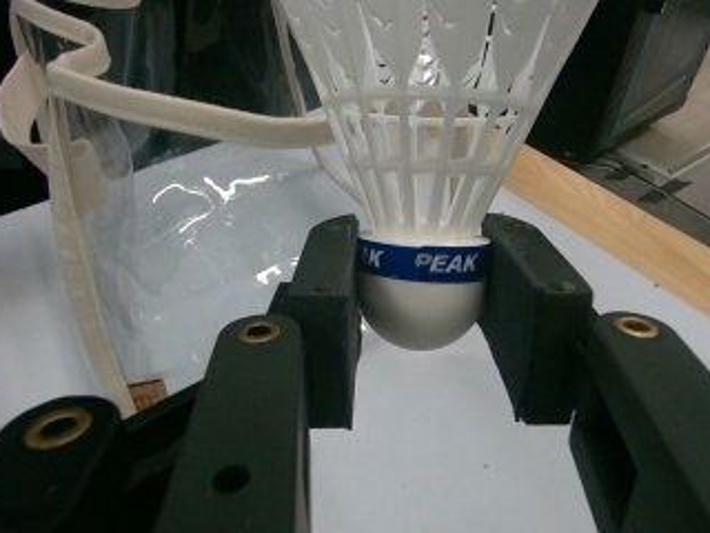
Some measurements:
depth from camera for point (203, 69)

Approx. 39.7 cm.

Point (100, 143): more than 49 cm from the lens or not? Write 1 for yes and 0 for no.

0

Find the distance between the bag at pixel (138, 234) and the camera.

Approx. 42.6 cm.

